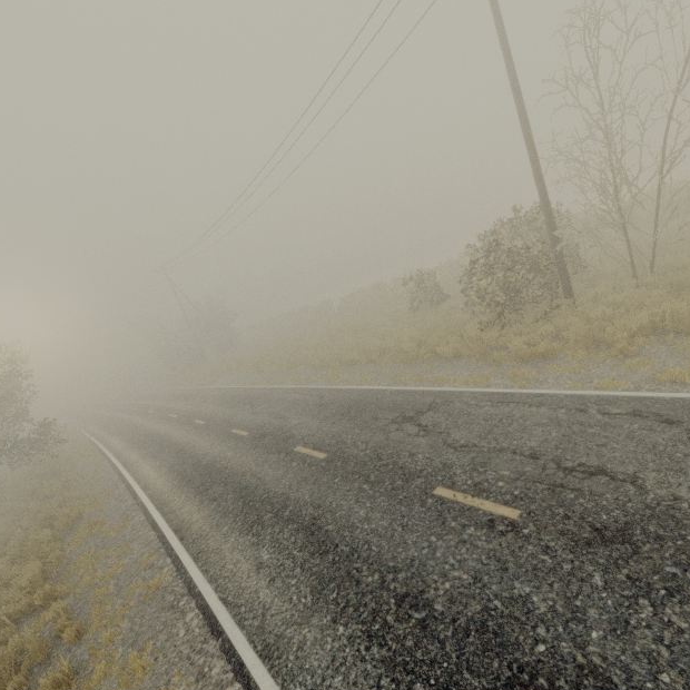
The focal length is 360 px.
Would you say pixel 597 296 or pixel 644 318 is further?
pixel 597 296

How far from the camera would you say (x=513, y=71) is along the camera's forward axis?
11023 mm

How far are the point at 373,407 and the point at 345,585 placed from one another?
19.0 ft

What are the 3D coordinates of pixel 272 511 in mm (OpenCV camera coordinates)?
(-1628, 3711, 7904)

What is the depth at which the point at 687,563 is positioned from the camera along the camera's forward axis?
12.4 feet

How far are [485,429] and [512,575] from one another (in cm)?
337

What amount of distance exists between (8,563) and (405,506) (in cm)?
1375

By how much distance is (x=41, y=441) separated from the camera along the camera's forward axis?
70.6 feet

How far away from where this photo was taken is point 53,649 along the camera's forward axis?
23.1ft

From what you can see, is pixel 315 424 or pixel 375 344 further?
pixel 375 344

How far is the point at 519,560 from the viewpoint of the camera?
15.0 feet

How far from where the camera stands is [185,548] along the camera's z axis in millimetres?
8131

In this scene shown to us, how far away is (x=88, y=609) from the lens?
7.79 meters

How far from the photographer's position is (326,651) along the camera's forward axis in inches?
180

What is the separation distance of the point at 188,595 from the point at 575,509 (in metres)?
6.98

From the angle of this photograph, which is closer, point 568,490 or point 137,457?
point 568,490

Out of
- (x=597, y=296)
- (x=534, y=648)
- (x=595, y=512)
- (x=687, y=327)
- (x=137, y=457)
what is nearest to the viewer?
(x=534, y=648)

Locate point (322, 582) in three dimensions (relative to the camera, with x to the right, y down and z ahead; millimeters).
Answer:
(-362, 3738, 5577)

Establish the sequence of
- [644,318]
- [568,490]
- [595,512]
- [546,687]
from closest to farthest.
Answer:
[546,687] < [595,512] < [568,490] < [644,318]
